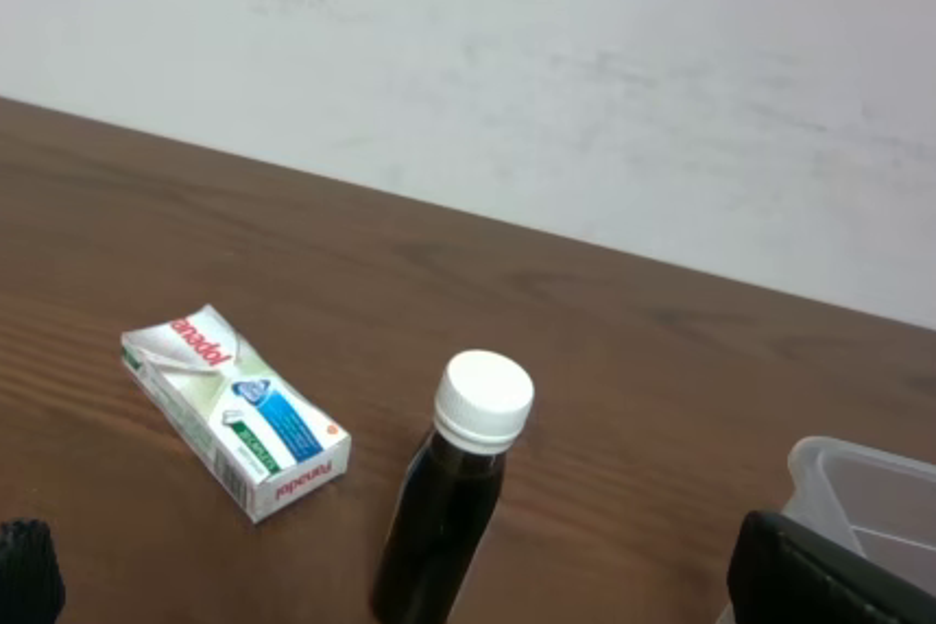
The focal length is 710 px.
> If the white cap at pixel [487, 385] were moved halfway toward the smooth white Panadol packet at pixel [265, 439], would it then be right of the smooth white Panadol packet at pixel [265, 439] in the camera's view? Return JSON.
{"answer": "yes"}
> With the gripper at the image centre, which of its sides is more likely to bump the smooth white Panadol packet at pixel [265, 439], left or right? Return JSON.
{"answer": "left"}
